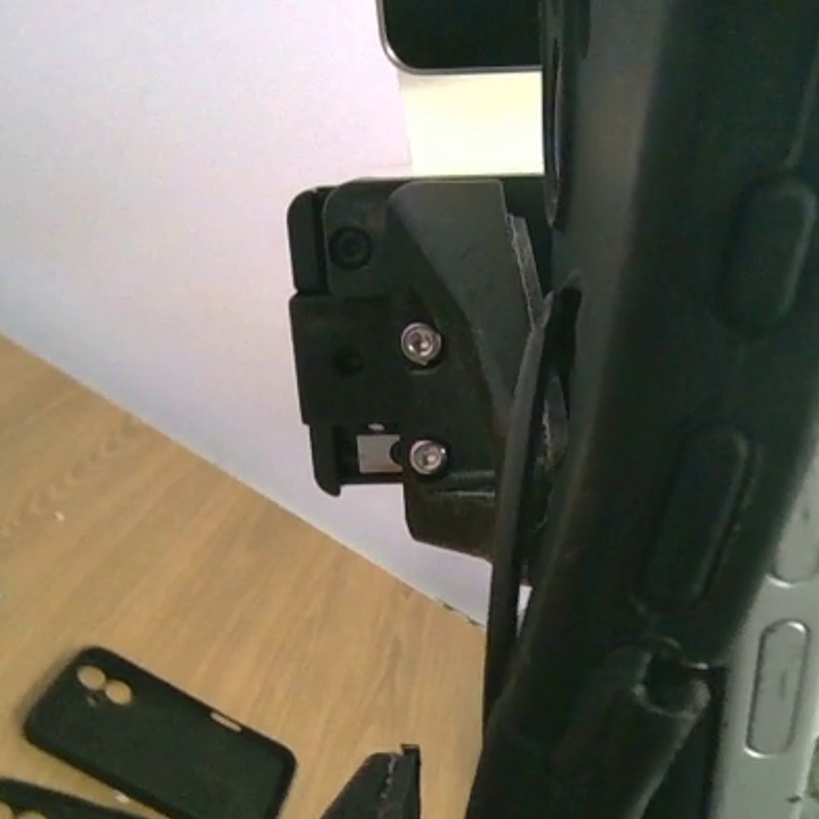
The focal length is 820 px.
Prompt: So how long's the black phone case near (186, 759), in inches? Digits only.
Response: 5.8

Prompt: Say the depth of the black phone case near (186, 759). (Unit: inches) Digits only.
Response: 18.7

